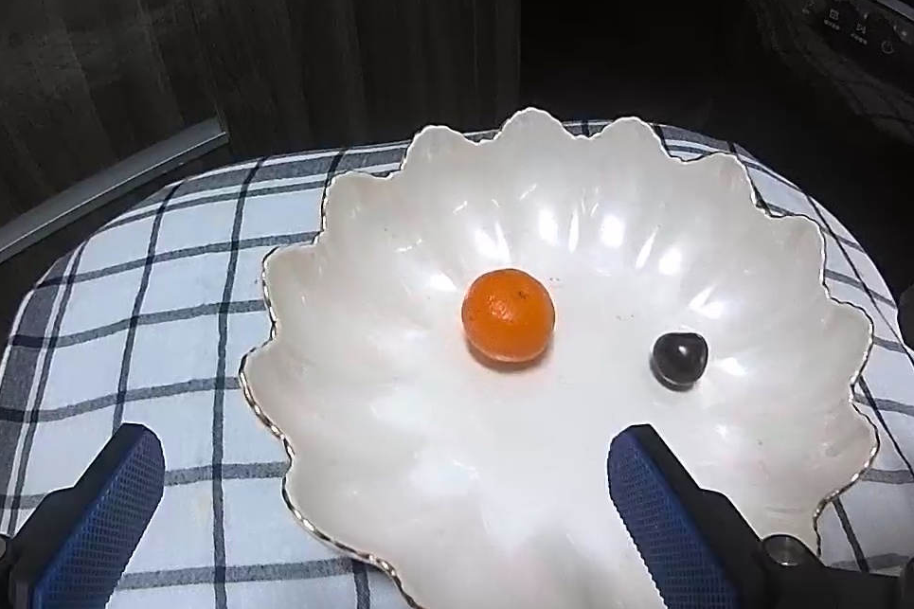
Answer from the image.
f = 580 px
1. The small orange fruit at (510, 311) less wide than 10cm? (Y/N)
Y.
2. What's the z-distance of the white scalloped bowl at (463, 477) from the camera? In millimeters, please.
250mm.
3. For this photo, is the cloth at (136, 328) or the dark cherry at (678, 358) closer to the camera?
The dark cherry.
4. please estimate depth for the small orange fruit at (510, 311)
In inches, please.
10.7in.
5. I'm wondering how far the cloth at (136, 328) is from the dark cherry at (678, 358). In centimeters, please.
30.6cm.
